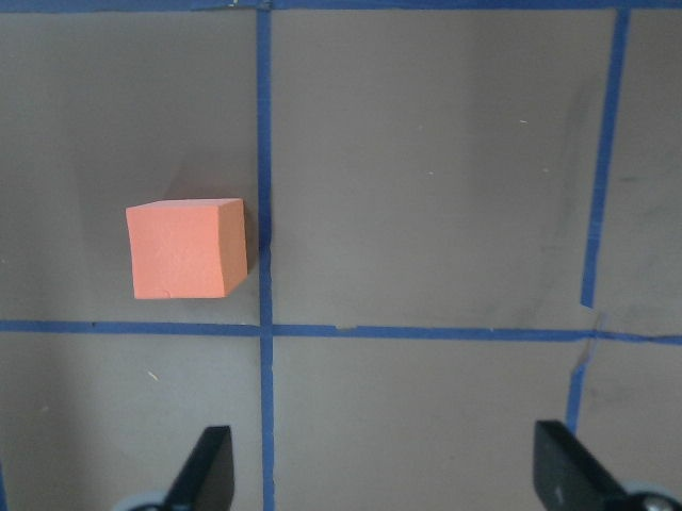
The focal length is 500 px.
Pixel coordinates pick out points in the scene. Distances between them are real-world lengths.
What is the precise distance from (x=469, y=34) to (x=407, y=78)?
1.97 inches

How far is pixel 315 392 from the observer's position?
39.9cm

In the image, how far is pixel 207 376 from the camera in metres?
0.400

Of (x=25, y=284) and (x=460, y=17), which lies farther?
(x=25, y=284)

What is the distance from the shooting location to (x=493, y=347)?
0.384 m

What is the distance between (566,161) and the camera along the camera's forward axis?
1.156 feet

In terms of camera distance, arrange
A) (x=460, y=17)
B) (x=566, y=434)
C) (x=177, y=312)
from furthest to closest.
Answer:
1. (x=177, y=312)
2. (x=460, y=17)
3. (x=566, y=434)

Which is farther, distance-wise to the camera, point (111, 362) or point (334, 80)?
point (111, 362)

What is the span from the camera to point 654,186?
0.354m

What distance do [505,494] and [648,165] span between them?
28.2 cm

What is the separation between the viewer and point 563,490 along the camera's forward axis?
0.126 meters

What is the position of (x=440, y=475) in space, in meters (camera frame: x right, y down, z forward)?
(0.081, 0.181, 0.410)

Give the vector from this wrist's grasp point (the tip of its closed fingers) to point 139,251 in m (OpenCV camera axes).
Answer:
(-0.143, -0.061, 0.158)

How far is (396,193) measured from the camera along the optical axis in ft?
1.190

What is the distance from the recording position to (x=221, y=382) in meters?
0.401

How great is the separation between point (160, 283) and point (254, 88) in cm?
15.1

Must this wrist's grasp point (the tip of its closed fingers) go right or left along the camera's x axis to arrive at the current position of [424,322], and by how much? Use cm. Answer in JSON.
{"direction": "right", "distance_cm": 5.1}

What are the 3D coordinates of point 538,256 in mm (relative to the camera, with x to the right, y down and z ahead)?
(146, -1, 368)

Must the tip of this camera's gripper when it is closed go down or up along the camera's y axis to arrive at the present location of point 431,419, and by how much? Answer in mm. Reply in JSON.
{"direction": "down", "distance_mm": 74}

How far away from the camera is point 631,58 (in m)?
0.336

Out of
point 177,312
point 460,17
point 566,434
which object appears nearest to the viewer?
point 566,434

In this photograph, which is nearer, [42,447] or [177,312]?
[177,312]

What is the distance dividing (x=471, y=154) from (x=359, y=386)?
0.651 feet

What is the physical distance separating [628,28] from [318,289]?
0.925ft

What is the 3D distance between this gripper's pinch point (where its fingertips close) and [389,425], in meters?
0.255

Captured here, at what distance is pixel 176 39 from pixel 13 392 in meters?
0.316

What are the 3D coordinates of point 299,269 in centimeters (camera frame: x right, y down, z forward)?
(-3.2, 0.9, 37.8)
